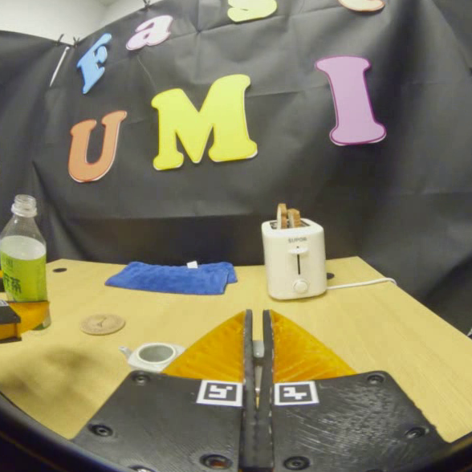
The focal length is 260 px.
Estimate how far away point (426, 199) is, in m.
0.65
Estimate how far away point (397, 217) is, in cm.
69.3
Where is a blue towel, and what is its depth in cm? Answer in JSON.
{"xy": [204, 280], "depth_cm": 66.2}
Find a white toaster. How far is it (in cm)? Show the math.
Position in the image: (293, 244)
Endpoints: (264, 261), (324, 257)
Size in the image = sqrt((324 - 264)^2 + (261 - 257)^2) = 60 px
Physical size: about 12.3 cm
Depth = focal length * physical size / size in the image = 260 * 12.3 / 60 = 53.3 cm
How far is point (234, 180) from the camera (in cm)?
77.8
